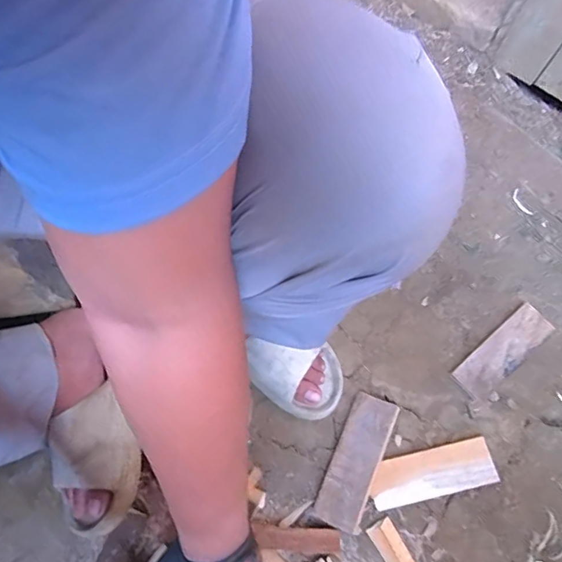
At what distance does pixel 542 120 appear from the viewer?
33.73 inches

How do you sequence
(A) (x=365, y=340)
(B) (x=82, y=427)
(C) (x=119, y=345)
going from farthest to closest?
(A) (x=365, y=340), (B) (x=82, y=427), (C) (x=119, y=345)

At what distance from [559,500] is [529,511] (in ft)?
0.153

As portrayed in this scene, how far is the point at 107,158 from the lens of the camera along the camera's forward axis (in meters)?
0.168

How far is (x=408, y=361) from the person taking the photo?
68.5 centimetres

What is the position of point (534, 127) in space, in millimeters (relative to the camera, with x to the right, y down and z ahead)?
(490, -296, 851)

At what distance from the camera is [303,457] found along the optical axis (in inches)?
25.08

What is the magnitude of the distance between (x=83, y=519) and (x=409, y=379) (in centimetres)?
47.7

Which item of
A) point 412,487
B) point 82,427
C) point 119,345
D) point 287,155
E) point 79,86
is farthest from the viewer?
point 412,487

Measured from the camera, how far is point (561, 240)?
2.458ft

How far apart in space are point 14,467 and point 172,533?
239 mm

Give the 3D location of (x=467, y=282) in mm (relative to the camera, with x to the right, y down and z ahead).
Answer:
(306, 2, 726)

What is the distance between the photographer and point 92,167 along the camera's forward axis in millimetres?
169

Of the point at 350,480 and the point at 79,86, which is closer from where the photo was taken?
the point at 79,86

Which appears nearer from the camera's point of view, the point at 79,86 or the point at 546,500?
the point at 79,86

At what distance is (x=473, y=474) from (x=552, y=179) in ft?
1.713

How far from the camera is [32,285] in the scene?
1.922ft

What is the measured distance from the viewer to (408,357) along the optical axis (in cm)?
68.7

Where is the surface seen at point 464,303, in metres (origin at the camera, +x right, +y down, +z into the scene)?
(0.296, 0.037, 0.716)

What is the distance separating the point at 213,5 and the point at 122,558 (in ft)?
2.125

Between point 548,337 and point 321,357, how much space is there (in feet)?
1.171

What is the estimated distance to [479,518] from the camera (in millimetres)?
618

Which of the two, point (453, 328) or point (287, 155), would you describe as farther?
point (453, 328)
